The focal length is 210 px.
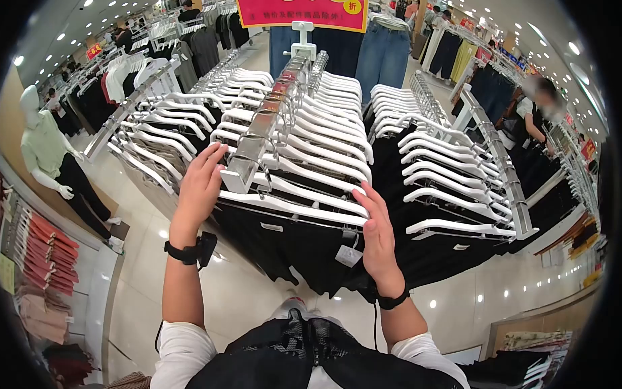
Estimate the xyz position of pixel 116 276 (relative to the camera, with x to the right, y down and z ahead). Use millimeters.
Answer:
(-1862, 828, 1196)

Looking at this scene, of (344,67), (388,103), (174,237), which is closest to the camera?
(174,237)

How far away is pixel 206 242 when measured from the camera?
355 millimetres

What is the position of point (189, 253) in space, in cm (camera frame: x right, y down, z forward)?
(-21.8, 10.9, 31.7)

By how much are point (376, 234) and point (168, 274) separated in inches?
14.54

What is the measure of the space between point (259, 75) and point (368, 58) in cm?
143.6

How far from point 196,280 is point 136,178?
0.406 metres

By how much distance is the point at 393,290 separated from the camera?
0.310m

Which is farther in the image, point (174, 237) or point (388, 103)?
point (388, 103)

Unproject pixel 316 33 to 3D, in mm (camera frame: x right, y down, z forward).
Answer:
(73, -1515, 1514)

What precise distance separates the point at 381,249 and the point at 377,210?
60 mm

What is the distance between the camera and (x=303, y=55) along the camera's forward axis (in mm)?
383

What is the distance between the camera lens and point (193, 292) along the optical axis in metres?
0.311

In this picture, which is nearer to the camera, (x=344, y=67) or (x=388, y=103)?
(x=388, y=103)

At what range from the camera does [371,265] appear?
0.982 feet

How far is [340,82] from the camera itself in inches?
31.23

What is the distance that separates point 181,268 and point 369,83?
7.483 ft

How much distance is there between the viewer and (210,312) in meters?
1.280

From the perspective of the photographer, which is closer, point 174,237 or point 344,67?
point 174,237

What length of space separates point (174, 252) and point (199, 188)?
0.129 m

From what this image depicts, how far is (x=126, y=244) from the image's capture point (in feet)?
4.864

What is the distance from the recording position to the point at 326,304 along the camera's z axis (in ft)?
4.843

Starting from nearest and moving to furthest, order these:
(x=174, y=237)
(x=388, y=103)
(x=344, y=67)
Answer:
(x=174, y=237)
(x=388, y=103)
(x=344, y=67)
